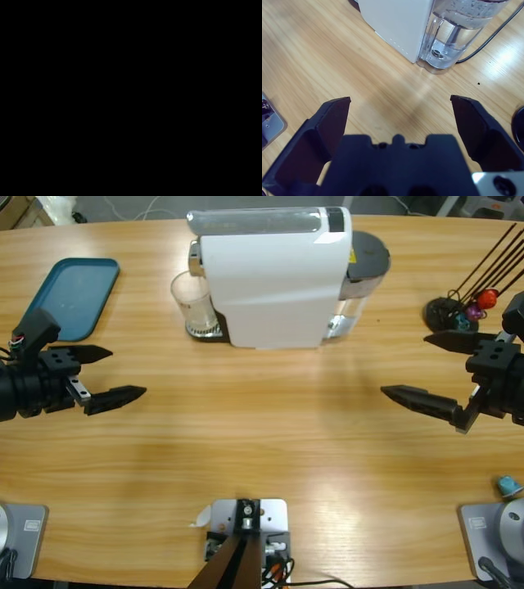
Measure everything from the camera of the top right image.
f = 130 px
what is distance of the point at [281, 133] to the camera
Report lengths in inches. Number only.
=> 9.8
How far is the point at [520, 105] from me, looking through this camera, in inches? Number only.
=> 10.3
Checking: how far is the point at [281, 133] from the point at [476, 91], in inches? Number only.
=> 15.7
